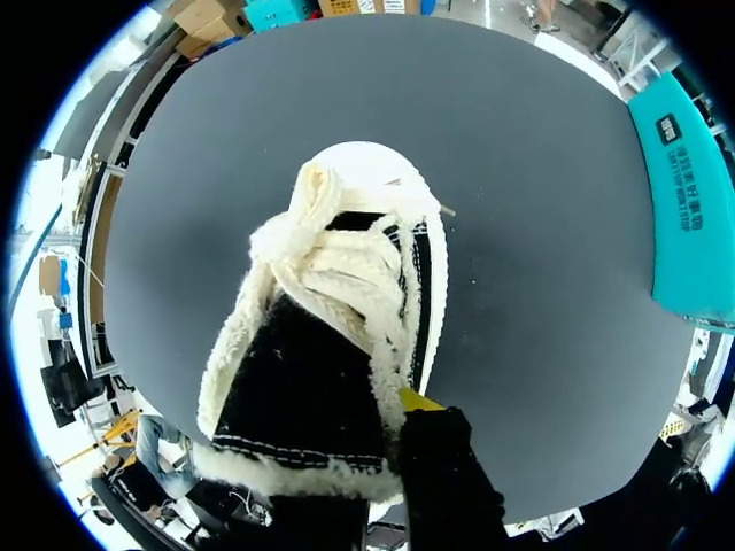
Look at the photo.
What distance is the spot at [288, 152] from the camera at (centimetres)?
Somewhere near 19.2 centimetres.

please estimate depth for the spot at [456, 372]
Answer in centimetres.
Approximately 18.5 centimetres.

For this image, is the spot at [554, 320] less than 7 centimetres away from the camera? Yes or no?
no

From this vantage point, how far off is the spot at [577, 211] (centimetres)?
The spot at [577, 211] sits about 16.7 centimetres away.

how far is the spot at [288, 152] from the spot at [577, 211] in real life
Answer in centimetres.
Just about 28.4 centimetres.

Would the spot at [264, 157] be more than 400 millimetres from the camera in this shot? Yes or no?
no

